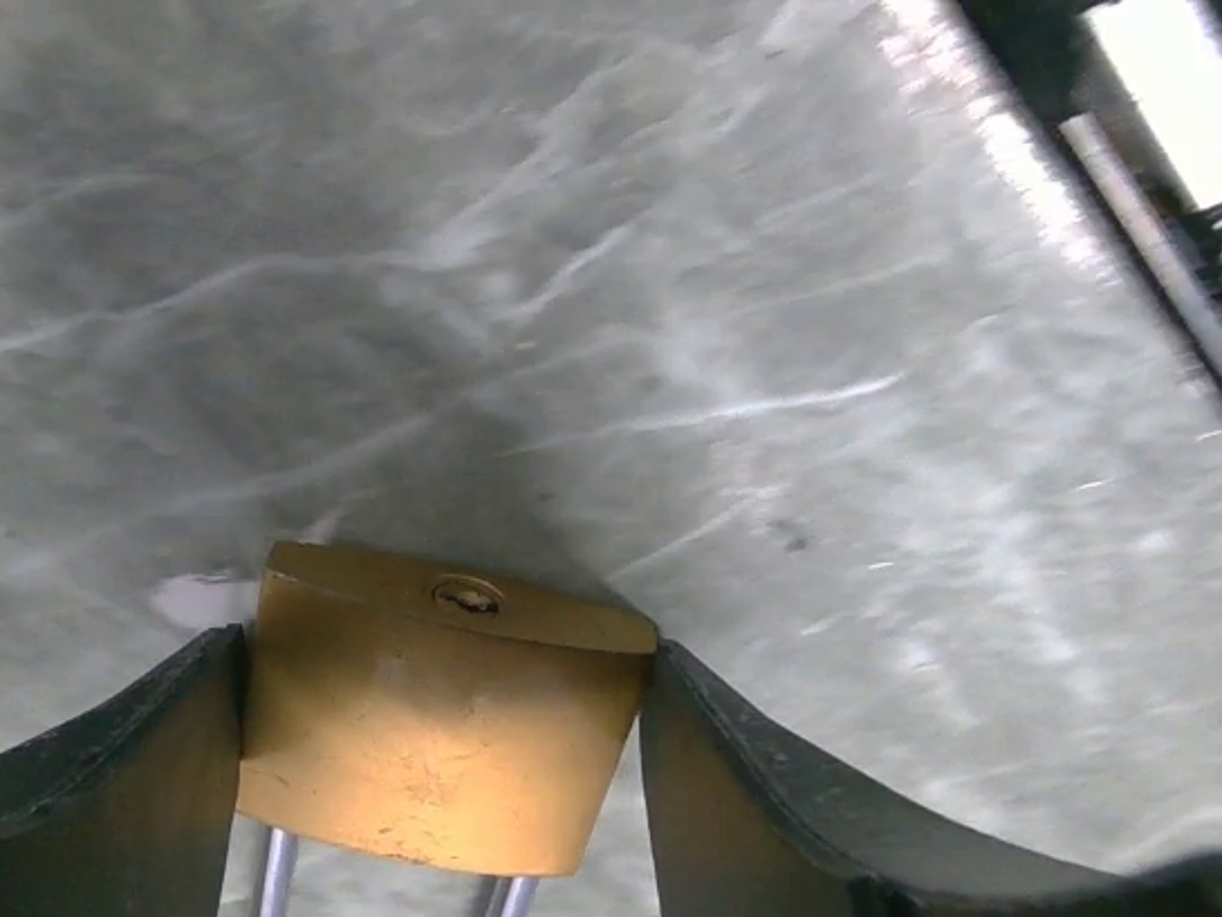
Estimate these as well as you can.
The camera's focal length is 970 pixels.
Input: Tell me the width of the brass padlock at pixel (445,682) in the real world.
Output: 5.5 cm.
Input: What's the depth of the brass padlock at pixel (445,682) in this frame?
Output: 13.2 cm.
